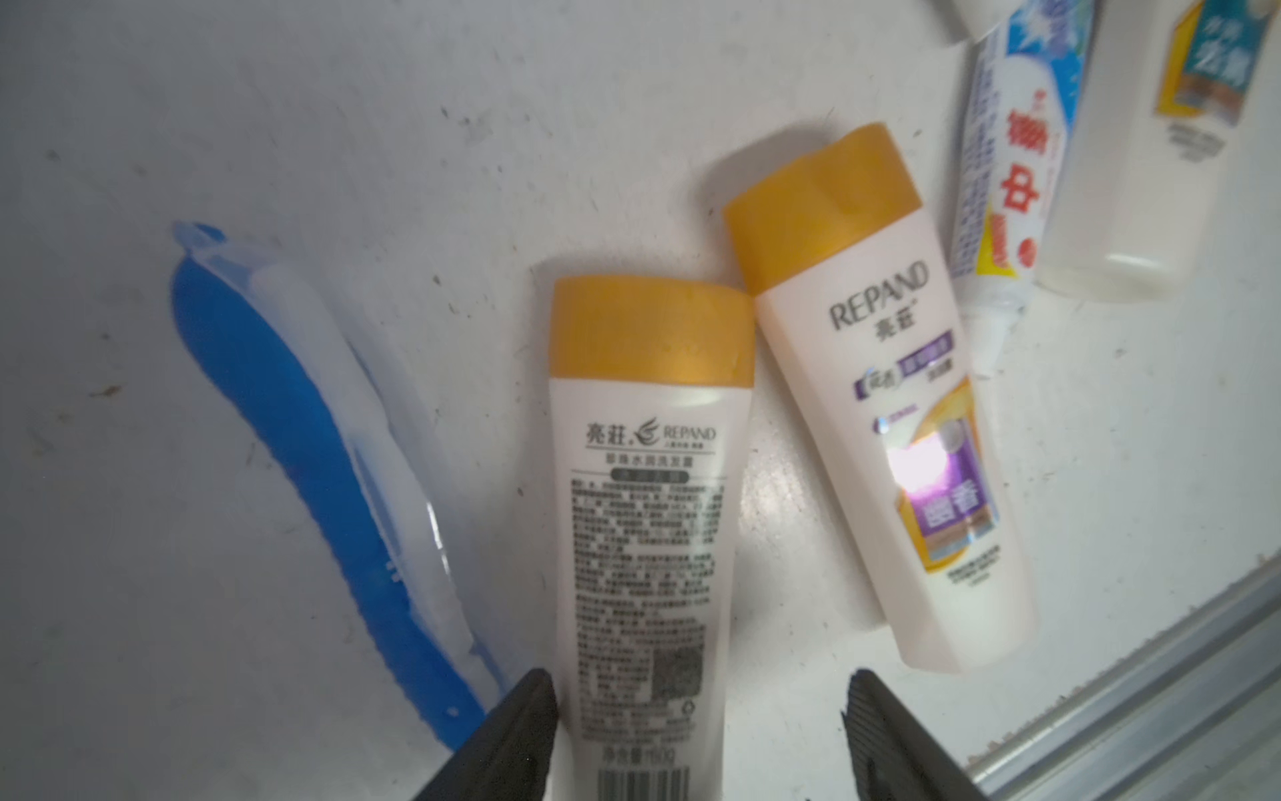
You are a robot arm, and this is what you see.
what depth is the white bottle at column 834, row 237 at 9.0 cm
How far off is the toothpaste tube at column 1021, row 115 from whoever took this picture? 11.1 cm
